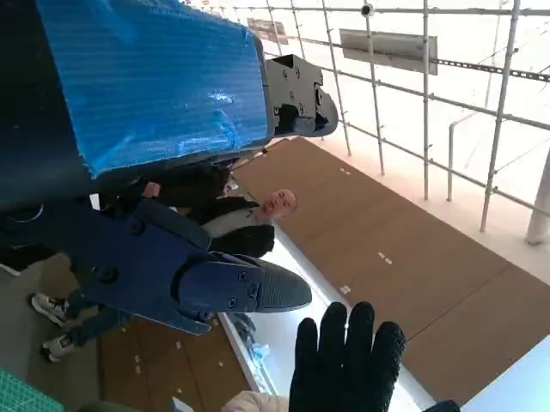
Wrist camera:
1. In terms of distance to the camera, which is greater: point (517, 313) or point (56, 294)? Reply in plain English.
Point (56, 294) is the farther one.
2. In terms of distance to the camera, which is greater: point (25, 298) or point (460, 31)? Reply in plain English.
Point (460, 31) is the farther one.
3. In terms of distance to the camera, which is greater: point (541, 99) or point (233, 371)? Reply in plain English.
Point (541, 99) is the farther one.
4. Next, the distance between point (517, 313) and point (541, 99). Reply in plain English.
They're about 1.56 m apart.
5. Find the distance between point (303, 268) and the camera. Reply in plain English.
About 2.37 m.
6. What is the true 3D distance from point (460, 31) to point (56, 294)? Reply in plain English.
They're about 3.40 m apart.
